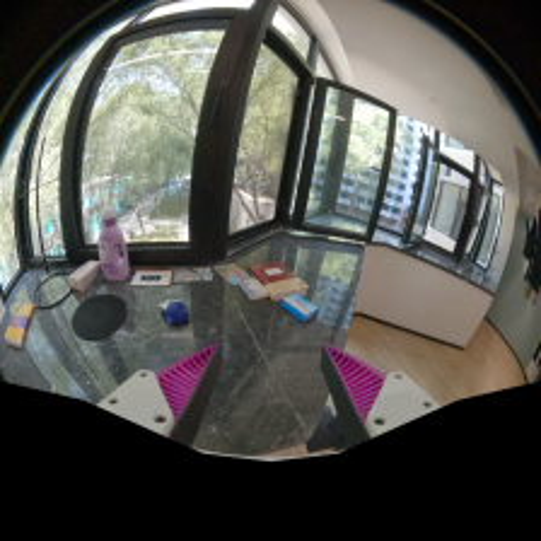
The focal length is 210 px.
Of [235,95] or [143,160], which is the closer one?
[235,95]

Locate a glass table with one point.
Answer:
(254, 363)

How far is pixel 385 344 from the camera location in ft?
5.978

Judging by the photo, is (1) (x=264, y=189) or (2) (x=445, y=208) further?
(2) (x=445, y=208)

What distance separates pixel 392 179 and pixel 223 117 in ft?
5.326

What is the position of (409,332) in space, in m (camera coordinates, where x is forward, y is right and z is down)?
(1.981, 1.603, 0.721)

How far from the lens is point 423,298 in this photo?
5.869 feet

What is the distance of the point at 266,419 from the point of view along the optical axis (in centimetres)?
34.2

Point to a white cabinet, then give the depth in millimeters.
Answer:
(426, 295), 1770 millimeters

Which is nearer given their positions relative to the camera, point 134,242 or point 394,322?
point 134,242

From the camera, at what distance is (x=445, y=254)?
1948 mm

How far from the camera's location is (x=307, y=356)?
1.691 feet

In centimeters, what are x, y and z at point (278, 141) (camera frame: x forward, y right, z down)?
(108.8, 4.8, -76.1)

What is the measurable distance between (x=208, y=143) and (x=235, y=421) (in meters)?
0.784

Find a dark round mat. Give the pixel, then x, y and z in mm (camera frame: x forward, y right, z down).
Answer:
(97, 317), at (461, -524, 145)

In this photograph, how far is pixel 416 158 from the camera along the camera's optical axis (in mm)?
1376

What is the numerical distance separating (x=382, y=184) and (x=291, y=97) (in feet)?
2.983

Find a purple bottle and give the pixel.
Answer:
[112,242]

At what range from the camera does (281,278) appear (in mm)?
795

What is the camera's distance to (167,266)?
2.597 feet

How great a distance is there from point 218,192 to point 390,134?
137.6cm
